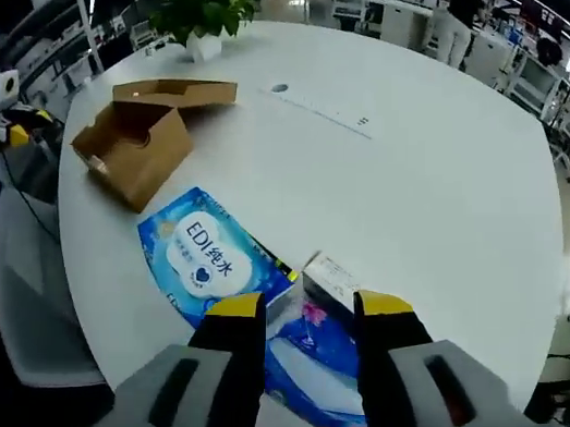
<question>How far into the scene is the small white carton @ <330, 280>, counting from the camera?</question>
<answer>0.180 meters</answer>
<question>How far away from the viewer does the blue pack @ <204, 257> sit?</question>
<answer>0.228 meters</answer>
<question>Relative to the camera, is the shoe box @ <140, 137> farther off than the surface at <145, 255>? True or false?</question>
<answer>true</answer>
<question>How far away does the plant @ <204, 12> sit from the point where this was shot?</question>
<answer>0.457 meters</answer>
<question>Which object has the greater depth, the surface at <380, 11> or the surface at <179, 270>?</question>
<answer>the surface at <380, 11></answer>
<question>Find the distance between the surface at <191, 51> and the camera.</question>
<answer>0.615 meters</answer>
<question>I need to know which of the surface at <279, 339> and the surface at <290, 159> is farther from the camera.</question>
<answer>the surface at <290, 159></answer>
